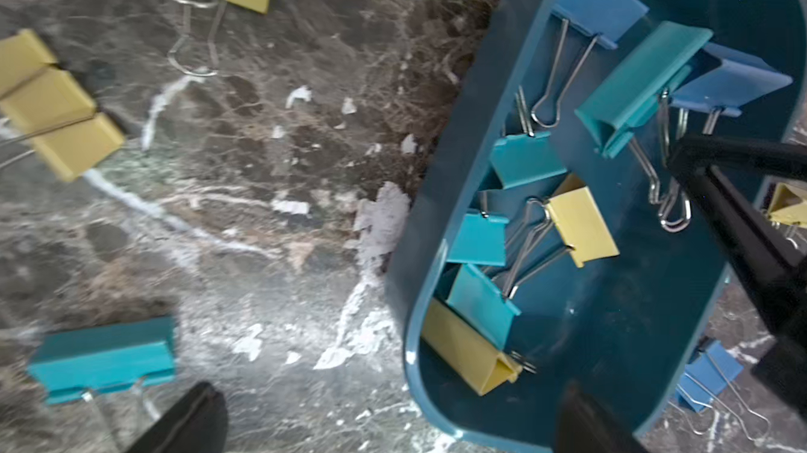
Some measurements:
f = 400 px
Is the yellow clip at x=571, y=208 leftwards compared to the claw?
no
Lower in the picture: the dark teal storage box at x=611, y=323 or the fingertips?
the fingertips
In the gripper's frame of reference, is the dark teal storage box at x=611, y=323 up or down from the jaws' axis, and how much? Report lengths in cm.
8.9 cm down
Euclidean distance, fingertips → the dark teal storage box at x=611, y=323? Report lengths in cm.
roughly 19.3 cm
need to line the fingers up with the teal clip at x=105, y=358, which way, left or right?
left
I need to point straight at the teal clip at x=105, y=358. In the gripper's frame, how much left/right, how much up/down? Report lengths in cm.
11.8 cm left and 5.3 cm down
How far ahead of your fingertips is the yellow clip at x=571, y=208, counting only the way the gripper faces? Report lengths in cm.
roughly 13.7 cm
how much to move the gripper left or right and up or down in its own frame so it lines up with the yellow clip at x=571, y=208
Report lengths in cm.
10.6 cm right and 3.2 cm down
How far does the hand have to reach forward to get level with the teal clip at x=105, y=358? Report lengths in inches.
roughly 2.2 in
